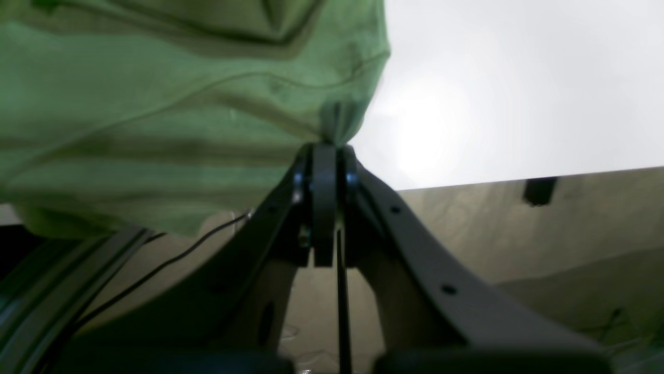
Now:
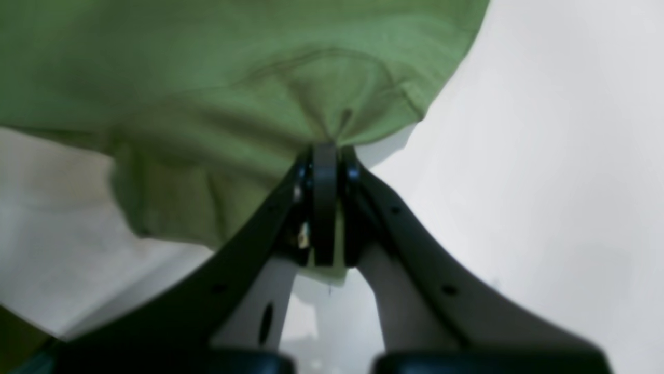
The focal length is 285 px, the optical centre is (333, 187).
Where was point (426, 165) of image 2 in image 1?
out of view
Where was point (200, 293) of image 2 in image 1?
on the gripper
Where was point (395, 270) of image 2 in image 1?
on the gripper
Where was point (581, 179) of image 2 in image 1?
out of view
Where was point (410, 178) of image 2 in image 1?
out of view
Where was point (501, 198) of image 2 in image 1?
out of view
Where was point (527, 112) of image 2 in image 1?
out of view
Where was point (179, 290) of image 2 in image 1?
on the gripper
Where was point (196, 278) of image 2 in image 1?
on the gripper
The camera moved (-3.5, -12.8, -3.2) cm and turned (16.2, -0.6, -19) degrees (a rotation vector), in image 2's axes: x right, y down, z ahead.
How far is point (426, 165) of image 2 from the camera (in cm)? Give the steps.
In image 1: out of view, so can't triangulate
Depth ≈ 18.7 cm
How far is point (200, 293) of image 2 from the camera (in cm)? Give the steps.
In image 1: it moves with the camera, so can't triangulate
Depth ≈ 5.5 cm
